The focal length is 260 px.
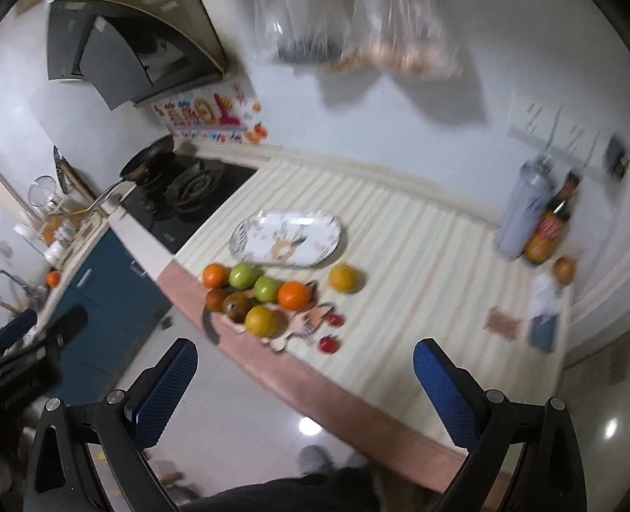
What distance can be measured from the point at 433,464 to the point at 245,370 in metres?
0.40

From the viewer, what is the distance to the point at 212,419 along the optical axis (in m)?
1.10

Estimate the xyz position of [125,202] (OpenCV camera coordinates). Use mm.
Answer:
(-934, -275, 1023)

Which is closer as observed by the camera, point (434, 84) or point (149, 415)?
point (149, 415)

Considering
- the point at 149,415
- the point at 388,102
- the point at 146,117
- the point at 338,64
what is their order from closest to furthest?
the point at 149,415 → the point at 338,64 → the point at 388,102 → the point at 146,117

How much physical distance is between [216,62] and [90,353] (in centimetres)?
166.8

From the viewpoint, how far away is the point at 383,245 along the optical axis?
22.37 inches

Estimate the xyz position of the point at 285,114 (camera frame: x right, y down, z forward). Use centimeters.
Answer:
(-8.2, -41.0, 67.1)

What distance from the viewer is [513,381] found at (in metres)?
0.33

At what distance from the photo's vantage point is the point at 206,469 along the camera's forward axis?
928mm

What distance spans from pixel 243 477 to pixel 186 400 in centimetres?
54.9

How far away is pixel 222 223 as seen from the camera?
28.80 inches

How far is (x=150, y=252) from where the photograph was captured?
742 mm

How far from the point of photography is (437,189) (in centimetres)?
57.3

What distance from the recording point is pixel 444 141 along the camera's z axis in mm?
465

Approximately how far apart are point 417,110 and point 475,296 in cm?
39.3

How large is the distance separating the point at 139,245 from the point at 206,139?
22.17 inches

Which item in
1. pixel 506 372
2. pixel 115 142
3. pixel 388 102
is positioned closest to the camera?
pixel 506 372

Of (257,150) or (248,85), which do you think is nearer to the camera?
(248,85)

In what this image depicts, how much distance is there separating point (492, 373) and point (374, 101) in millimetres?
593

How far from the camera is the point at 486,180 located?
466 mm

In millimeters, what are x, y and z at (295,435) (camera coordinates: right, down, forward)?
(-85, 839, 1010)
